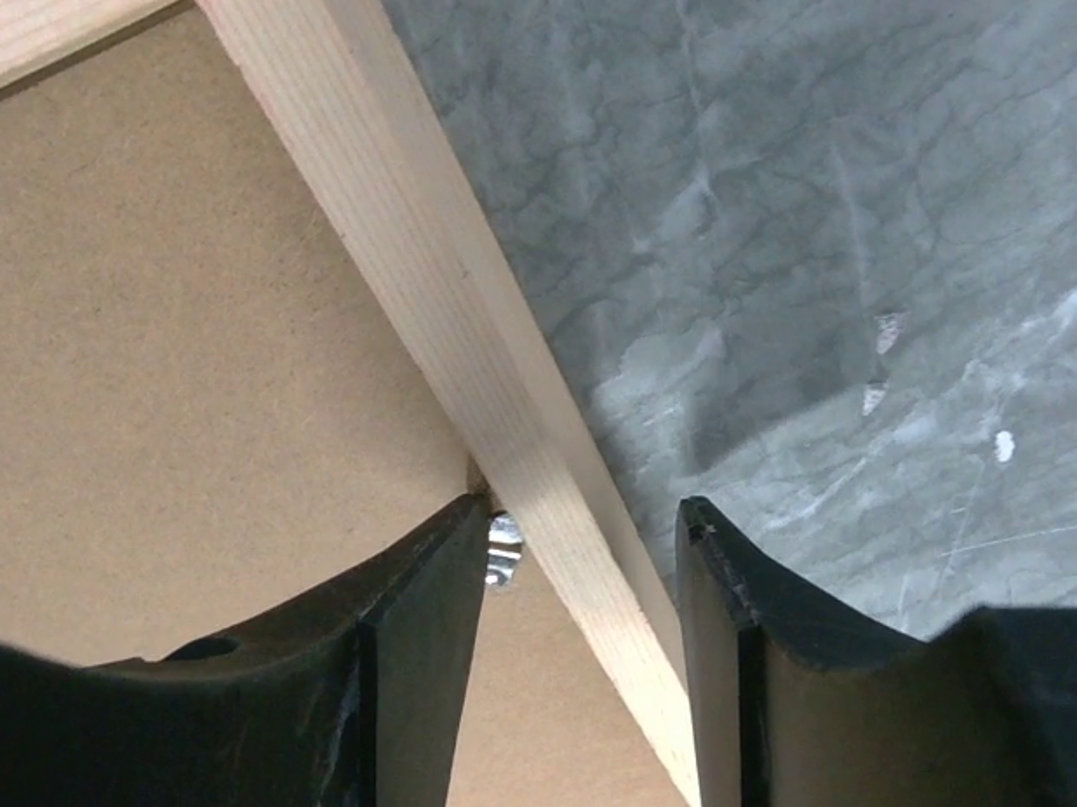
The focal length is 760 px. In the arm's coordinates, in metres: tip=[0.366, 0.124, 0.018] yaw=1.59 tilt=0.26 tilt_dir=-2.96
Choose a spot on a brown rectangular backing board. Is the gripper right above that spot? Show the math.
Brown rectangular backing board: pixel (159, 439)
Spot straight below the gripper: (581, 508)
Gap right in the image ≈ -0.083 m
Gap up in the image ≈ 0.013 m
Image right, in the arm's axes = (cos(yaw), sin(yaw)) = (cos(1.59), sin(1.59)) = (-0.019, 1.000)
Image up, in the arm's axes = (-sin(yaw), cos(yaw)) = (-1.000, -0.019)
Move = gap right × image right + gap up × image up = -0.083 × (-0.019, 1.000) + 0.013 × (-1.000, -0.019) = (-0.011, -0.083) m
New position = tip + move = (0.366, 0.124) + (-0.011, -0.083) = (0.355, 0.041) m
Length of the move = √((-0.011)² + (-0.083)²) = 0.084 m
Lined up (within 0.02 m)? 0.084 ≥ 0.02, so no
